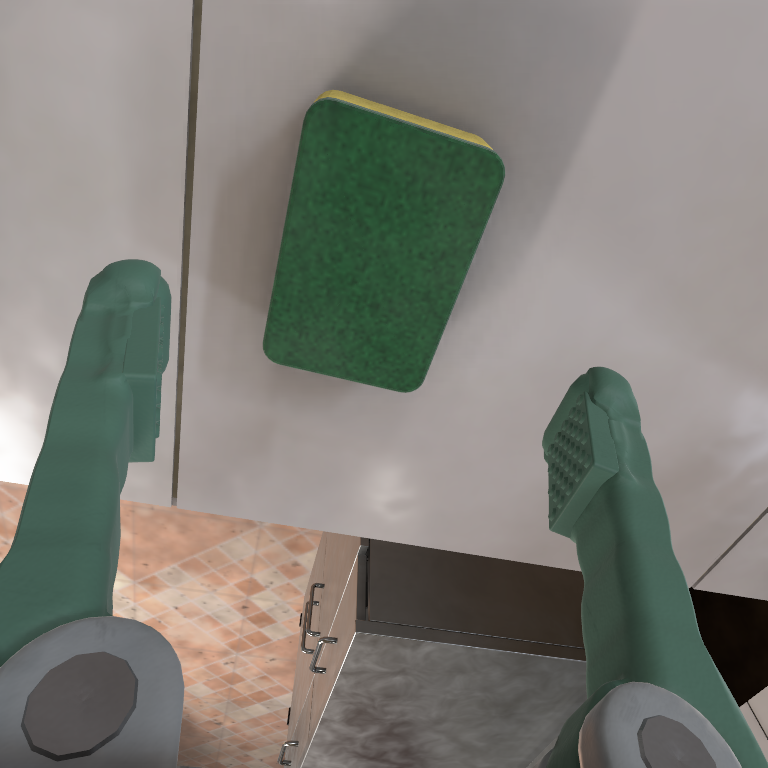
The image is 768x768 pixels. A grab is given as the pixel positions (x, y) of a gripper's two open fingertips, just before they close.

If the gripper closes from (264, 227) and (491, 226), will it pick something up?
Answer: Yes

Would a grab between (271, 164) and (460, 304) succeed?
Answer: Yes

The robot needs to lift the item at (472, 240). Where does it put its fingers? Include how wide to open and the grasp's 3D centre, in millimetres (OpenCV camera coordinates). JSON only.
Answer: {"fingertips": [[258, 214], [478, 275]], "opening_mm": 88, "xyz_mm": [-4, -53, 200]}

